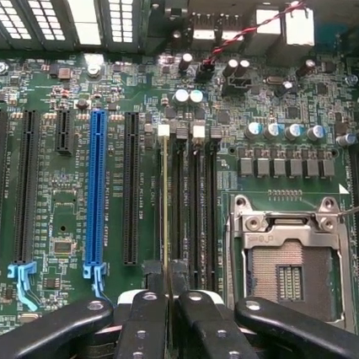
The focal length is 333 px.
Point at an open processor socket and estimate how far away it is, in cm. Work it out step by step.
Location: (291, 268)
Edges: (242, 267), (349, 259)
Size in pixels = sqrt((349 - 242)^2 + (267 - 259)^2) = 107 px
True size: about 6.6 cm
Distance = focal length * true size / size in pixels = 333 * 6.6 / 107 = 20.5 cm
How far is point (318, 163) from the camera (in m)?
0.205
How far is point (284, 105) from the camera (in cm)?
21.5
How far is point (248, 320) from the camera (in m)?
0.098
